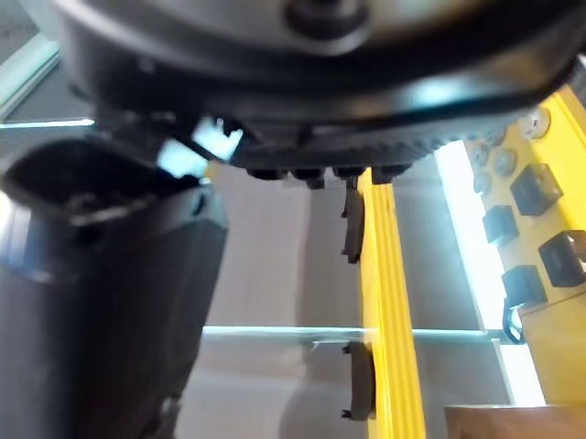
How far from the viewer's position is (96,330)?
0.150 feet

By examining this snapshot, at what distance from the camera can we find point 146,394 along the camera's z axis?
0.06 meters

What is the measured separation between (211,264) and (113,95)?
0.04 m

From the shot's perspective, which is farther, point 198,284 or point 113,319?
point 198,284

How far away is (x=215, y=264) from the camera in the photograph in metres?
0.08

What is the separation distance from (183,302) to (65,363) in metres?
0.02

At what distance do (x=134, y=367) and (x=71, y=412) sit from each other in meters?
0.01

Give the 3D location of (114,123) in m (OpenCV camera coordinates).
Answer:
(-0.037, -0.021, 0.055)

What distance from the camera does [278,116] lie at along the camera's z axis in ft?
0.18

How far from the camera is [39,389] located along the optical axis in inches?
1.75

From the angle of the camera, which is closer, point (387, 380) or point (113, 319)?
point (113, 319)

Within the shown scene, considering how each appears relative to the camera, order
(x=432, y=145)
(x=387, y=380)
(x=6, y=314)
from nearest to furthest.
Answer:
1. (x=6, y=314)
2. (x=432, y=145)
3. (x=387, y=380)

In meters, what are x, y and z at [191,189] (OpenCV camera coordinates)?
(-0.025, -0.008, 0.063)

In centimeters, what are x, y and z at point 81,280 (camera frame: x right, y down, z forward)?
(-3.2, 0.8, 4.1)

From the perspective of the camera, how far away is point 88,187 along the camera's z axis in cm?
4.8

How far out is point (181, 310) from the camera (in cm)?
6.6

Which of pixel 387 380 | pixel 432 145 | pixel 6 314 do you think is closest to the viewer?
pixel 6 314

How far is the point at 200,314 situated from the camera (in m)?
0.08

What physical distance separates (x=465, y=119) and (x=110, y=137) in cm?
6.9

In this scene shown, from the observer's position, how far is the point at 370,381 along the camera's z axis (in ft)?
1.50

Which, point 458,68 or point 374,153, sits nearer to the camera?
point 458,68

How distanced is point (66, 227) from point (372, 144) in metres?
0.06

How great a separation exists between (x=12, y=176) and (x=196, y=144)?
3.2 centimetres
